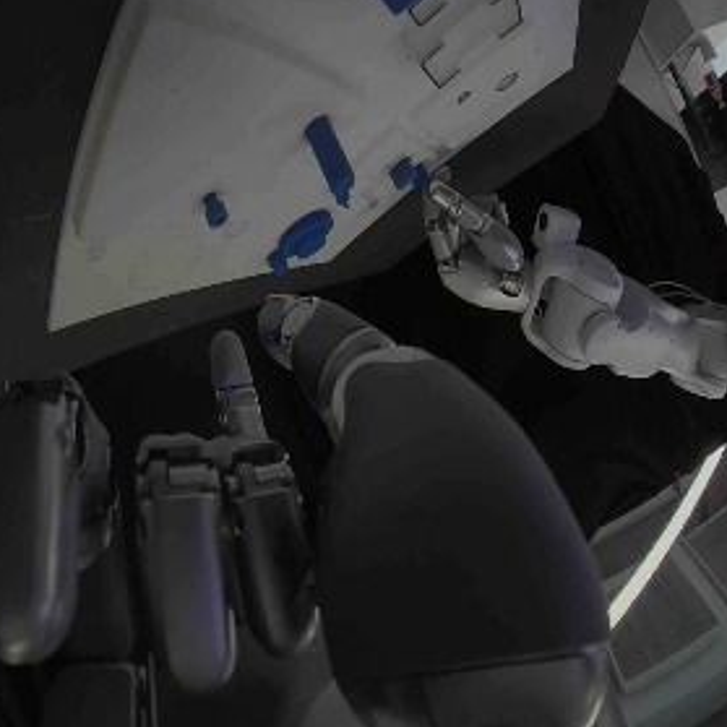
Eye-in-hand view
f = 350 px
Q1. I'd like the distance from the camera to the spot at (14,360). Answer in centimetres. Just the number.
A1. 18.9

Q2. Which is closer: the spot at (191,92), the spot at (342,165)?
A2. spot at (191,92)

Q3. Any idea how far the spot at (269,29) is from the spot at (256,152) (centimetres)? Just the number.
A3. 6.2

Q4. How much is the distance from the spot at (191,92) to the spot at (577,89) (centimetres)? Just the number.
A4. 49.7

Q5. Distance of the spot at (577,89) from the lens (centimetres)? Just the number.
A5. 38.3

